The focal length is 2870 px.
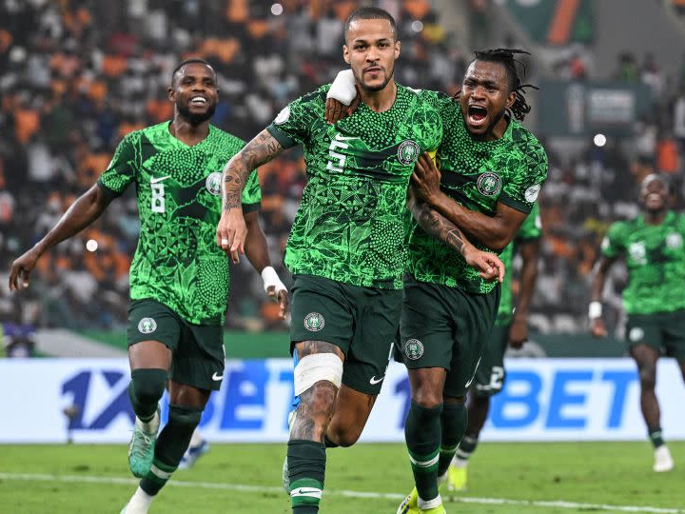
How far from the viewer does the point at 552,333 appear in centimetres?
3894

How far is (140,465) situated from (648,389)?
10.4 m

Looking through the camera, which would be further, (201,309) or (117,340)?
(117,340)

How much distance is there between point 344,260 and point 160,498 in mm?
7136

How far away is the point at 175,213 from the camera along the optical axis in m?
16.4

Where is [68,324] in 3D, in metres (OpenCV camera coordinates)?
(-3.60, 0.88, 37.79)

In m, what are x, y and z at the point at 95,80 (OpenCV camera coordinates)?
(-4.20, -3.00, 48.83)

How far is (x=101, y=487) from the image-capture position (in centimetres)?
2158

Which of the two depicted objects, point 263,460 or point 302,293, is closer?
point 302,293

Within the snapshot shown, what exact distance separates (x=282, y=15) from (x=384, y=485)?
32389mm

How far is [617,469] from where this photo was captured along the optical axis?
25992mm

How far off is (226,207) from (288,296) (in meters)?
1.61

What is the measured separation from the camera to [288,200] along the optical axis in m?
47.4

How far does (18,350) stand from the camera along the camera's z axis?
1359 inches

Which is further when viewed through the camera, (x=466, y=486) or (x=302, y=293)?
(x=466, y=486)

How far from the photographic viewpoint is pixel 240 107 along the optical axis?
50.2 m

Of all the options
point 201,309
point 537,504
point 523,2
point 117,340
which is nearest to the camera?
point 201,309

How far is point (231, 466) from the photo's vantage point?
25.8m

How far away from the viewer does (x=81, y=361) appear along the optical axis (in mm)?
29872

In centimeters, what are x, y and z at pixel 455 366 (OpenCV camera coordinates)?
(62, 61, 1579)

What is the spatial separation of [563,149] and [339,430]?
4390cm

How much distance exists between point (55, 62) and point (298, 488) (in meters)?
36.6

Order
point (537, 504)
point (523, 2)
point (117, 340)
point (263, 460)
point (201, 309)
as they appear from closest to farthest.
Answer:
point (201, 309), point (537, 504), point (263, 460), point (117, 340), point (523, 2)
